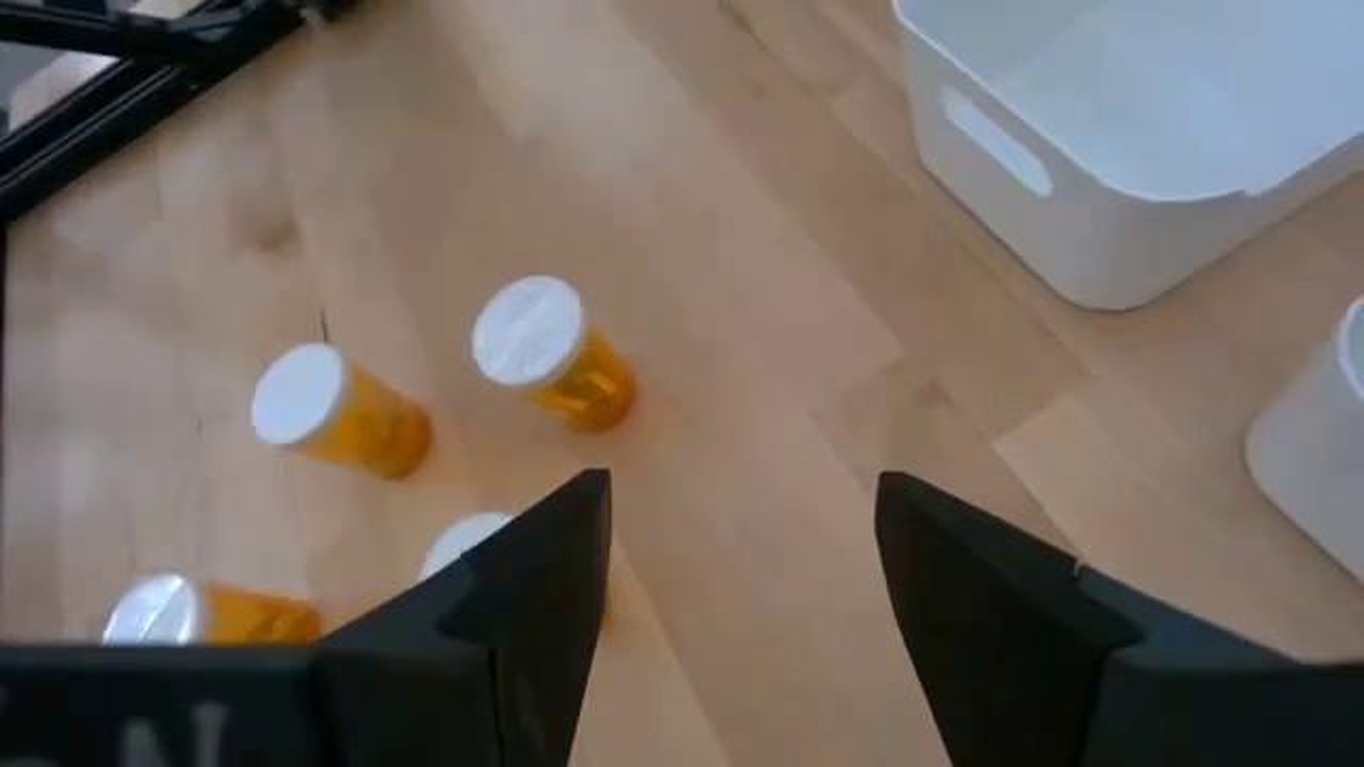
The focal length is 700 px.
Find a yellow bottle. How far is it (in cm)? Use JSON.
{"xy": [542, 354], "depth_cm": 26.2}
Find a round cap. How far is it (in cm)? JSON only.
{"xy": [158, 610], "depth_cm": 27.0}
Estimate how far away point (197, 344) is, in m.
0.44
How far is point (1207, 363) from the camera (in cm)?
25.0
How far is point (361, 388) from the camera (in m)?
0.30
